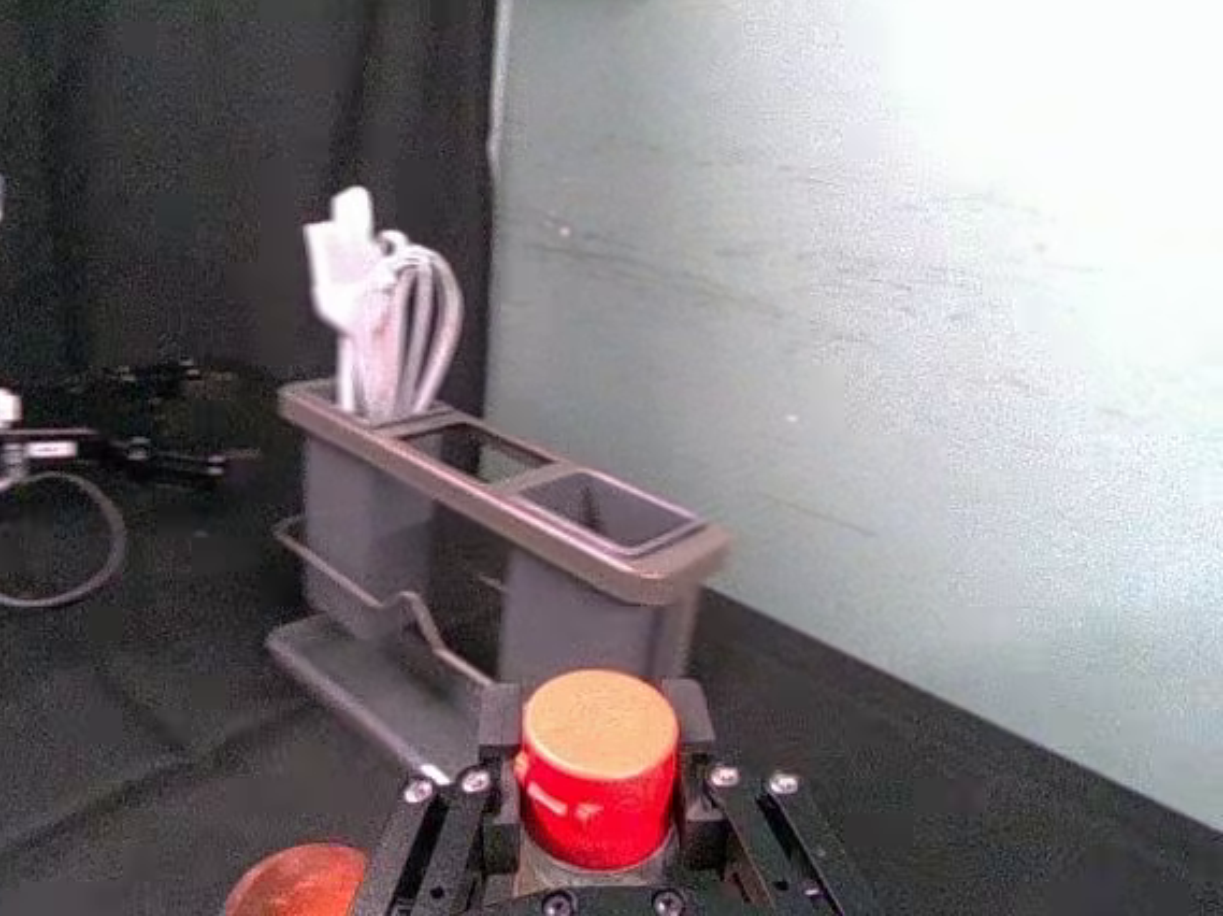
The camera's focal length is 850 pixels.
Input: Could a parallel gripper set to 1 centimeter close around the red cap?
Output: No
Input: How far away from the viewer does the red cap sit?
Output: 12.4 centimeters
